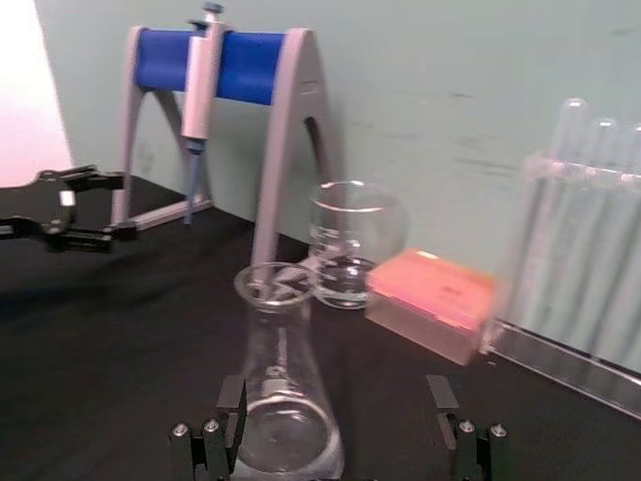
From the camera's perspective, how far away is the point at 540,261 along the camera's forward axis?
424mm

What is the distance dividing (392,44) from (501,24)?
4.32 inches

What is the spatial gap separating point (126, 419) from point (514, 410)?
307 millimetres

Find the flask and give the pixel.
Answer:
(279, 394)

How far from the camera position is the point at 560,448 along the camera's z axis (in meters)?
0.32

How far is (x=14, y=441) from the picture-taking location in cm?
31.5

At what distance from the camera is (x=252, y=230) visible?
0.66 meters

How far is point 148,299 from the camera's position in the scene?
485mm

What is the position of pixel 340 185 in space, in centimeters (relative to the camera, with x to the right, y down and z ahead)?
(2.3, -6.3, 50.6)

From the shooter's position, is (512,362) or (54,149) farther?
(54,149)

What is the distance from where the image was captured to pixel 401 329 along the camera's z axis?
1.442 feet

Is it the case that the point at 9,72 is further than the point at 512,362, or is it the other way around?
the point at 9,72

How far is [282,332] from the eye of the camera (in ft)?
0.80

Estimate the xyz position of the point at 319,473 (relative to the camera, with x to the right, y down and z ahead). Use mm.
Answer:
(-1, 148, 278)

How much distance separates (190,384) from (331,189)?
0.25 meters

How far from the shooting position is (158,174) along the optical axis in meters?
0.84

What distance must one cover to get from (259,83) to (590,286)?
1.214ft

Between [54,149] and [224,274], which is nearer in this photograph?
[224,274]
